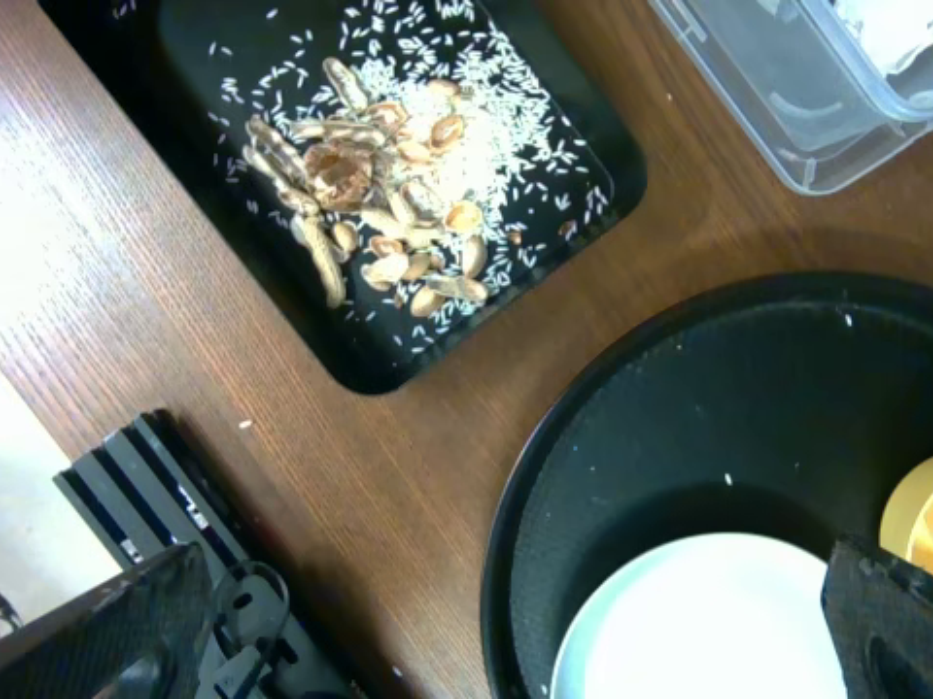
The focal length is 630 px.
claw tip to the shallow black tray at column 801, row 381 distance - 30.2 centimeters.
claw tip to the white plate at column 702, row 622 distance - 30.6 centimeters.
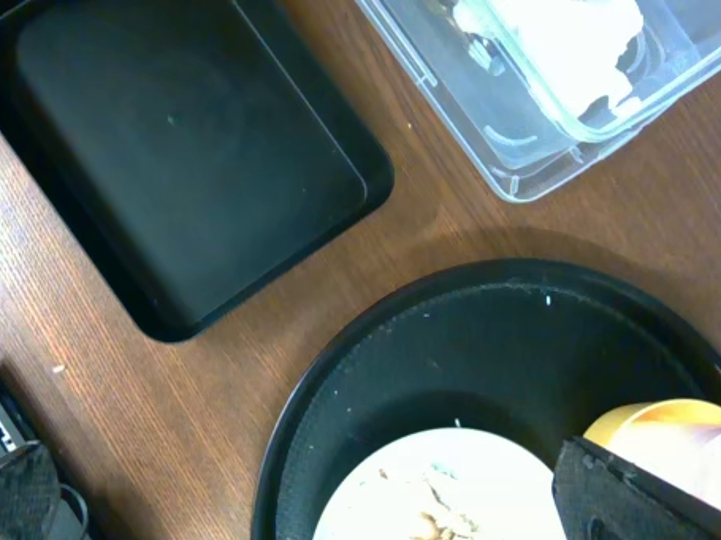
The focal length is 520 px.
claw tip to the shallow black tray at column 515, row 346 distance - 30.7 centimeters.
